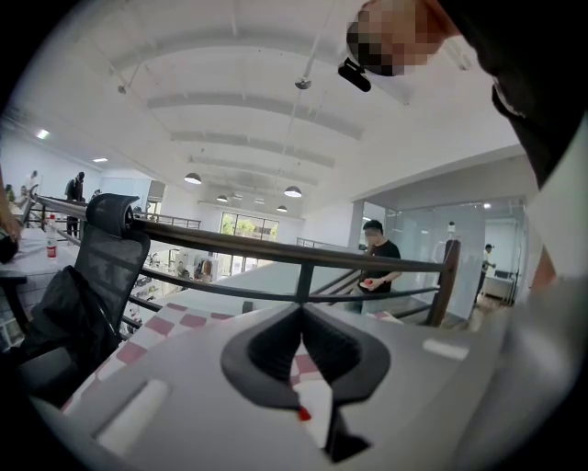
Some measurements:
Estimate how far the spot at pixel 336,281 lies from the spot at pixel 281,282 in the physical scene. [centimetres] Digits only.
100.0
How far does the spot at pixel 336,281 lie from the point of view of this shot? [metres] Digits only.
2.298
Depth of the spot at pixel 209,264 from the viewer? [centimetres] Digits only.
462.1
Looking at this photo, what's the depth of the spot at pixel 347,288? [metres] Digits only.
2.389
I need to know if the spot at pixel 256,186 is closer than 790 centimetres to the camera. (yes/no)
Yes.
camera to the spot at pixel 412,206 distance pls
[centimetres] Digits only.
293.6
